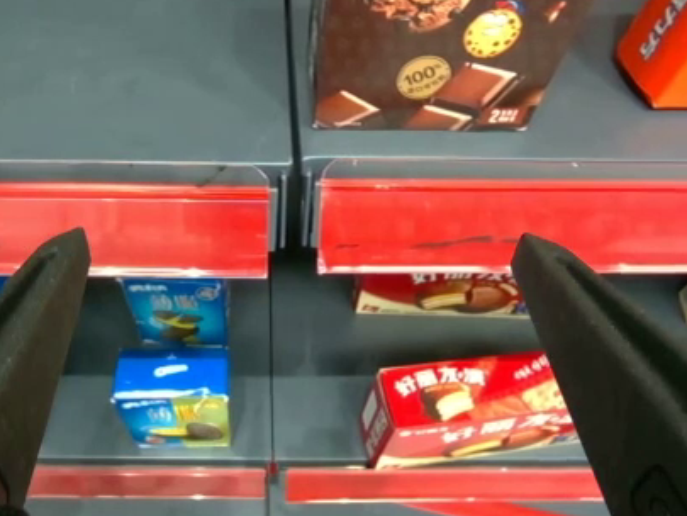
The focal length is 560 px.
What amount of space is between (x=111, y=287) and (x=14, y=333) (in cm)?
59.1

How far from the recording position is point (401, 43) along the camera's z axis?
20.1cm

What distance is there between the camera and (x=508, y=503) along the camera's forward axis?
2.055 feet

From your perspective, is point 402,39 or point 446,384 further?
point 446,384

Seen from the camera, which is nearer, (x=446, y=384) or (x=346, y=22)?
(x=346, y=22)

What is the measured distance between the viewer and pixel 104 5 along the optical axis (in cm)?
27.4

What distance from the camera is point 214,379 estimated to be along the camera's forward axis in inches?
18.32

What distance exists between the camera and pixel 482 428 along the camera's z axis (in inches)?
20.26

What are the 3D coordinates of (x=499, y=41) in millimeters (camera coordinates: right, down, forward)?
(54, -77, 205)

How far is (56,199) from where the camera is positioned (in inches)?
8.10

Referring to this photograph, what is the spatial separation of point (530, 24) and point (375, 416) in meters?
0.40

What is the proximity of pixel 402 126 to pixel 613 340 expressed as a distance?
152mm

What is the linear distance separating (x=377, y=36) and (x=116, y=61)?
12.9 cm

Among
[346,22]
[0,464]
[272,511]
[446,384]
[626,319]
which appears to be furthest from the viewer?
[272,511]

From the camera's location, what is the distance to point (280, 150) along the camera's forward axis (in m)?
0.22

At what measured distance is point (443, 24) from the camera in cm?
19.8

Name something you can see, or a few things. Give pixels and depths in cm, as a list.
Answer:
- red box [462,411]: 49.8 cm

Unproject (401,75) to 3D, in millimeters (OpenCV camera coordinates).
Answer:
(21, -68, 213)
